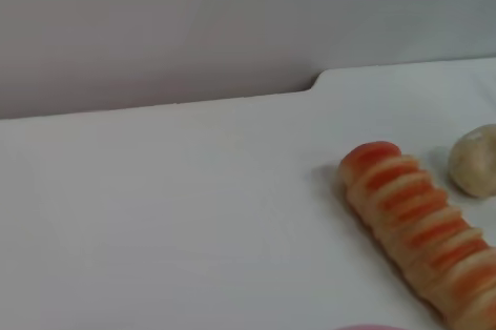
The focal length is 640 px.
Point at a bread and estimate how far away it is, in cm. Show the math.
Location: (428, 220)
Edges: (398, 269), (461, 213)
Size in pixels = √((461 - 398)² + (269 - 213)²) = 84 px
Real size ≈ 5.4 cm
Distance = focal length · real size / size in pixels = 640 · 5.4 / 84 = 41.1 cm
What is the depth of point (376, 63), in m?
0.618
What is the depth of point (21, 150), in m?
0.363
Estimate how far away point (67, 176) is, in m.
0.362
